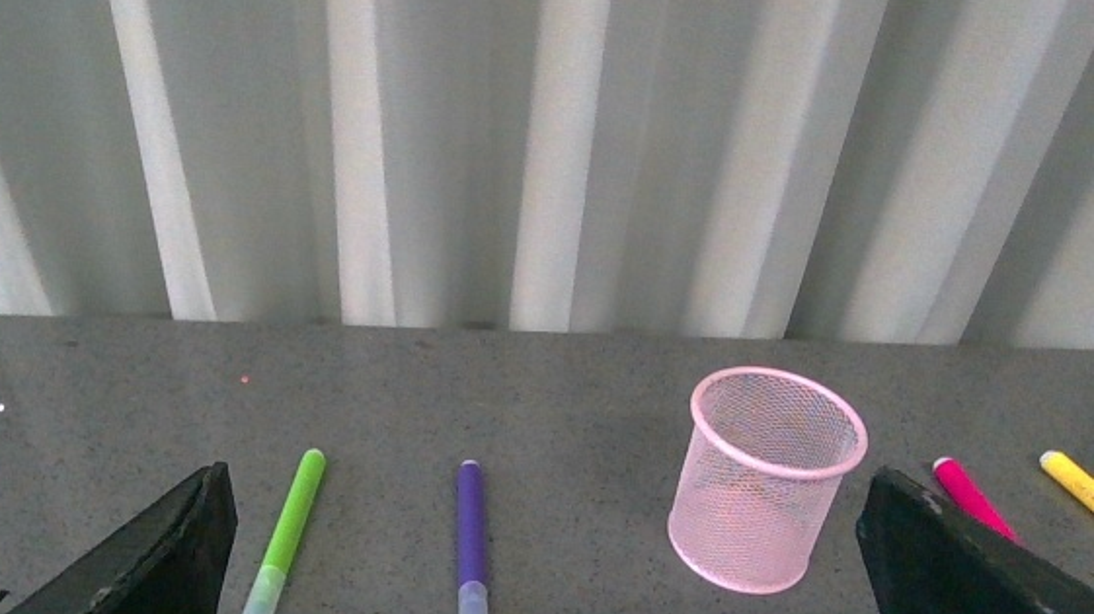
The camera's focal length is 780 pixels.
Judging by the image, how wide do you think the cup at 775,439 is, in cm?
It measures about 7.3 centimetres.
